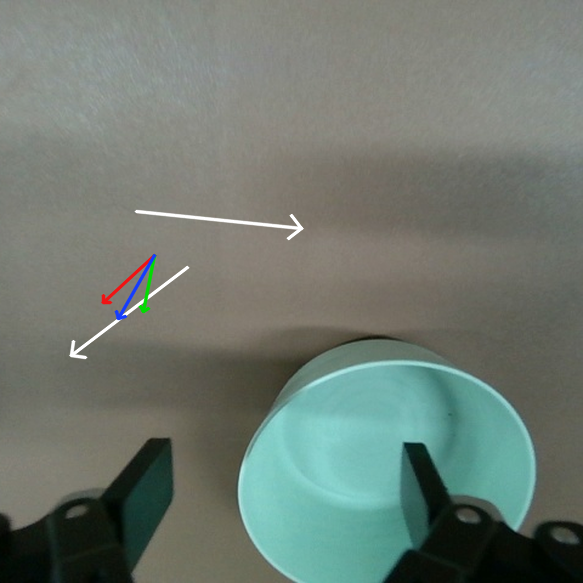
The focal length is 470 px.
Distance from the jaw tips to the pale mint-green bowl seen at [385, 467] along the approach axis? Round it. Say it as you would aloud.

three inches

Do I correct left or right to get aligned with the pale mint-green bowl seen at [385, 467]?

right

